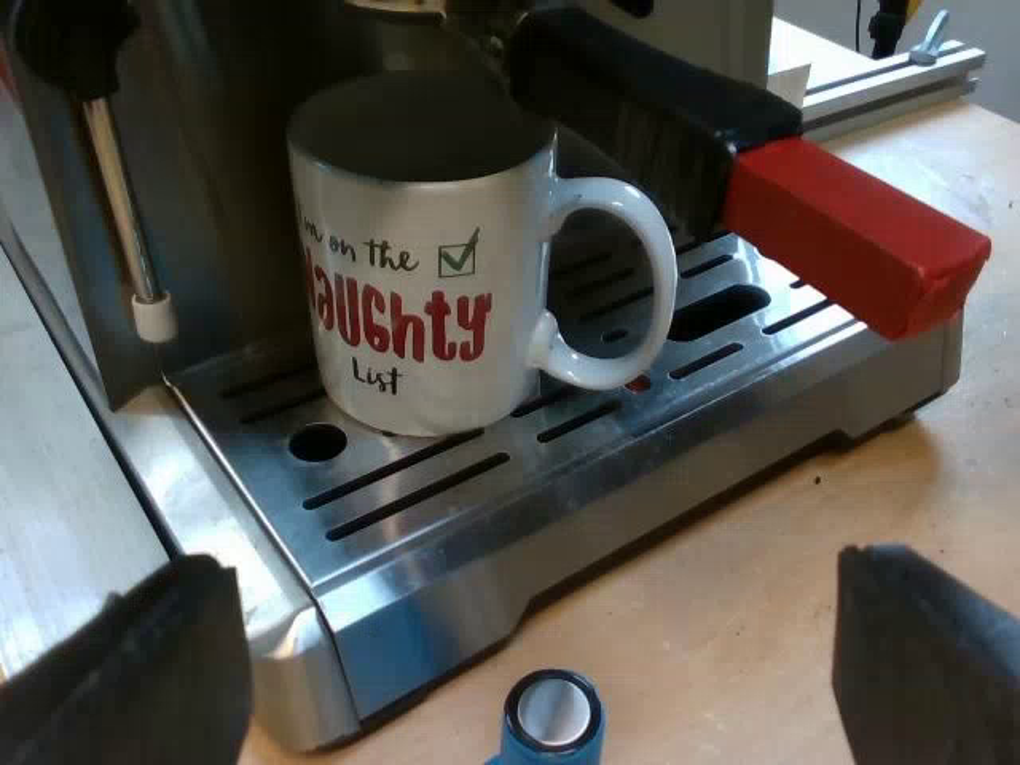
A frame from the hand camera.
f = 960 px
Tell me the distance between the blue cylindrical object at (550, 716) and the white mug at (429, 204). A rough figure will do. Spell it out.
One hundred thirty-eight millimetres

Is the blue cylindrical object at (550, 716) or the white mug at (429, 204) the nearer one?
The blue cylindrical object

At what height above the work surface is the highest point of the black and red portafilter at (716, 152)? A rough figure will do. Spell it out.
One hundred ninety-five millimetres

